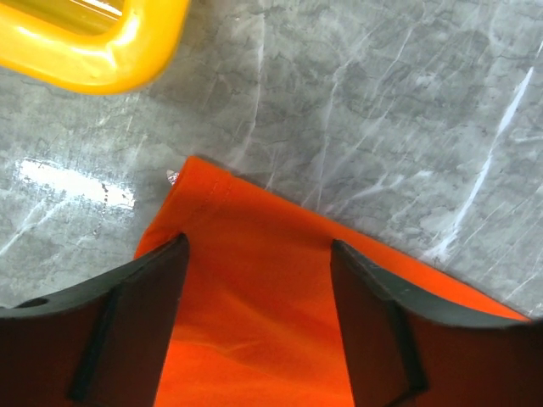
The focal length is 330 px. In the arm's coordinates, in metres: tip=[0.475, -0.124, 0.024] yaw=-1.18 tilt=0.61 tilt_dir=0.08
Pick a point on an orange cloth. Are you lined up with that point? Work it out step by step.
Orange cloth: pixel (255, 342)
Spot straight below the gripper: (255, 240)
Offset right in the image ≈ 0.000 m
Offset up in the image ≈ -0.060 m
Image right, in the arm's axes = (cos(yaw), sin(yaw)) = (cos(-1.18), sin(-1.18)) = (0.381, -0.925)
Image up, in the arm's axes = (-sin(yaw), cos(yaw)) = (0.925, 0.381)
Move = offset right × image right + offset up × image up = 0.000 × (0.381, -0.925) + (-0.060) × (0.925, 0.381) = (-0.056, -0.023) m
Target = tip + move = (0.475, -0.124) + (-0.056, -0.023) = (0.419, -0.147) m
Length of the move = √((-0.056)² + (-0.023)²) = 0.061 m
Lined up (within 0.02 m)? 0.061 ≥ 0.02, so no
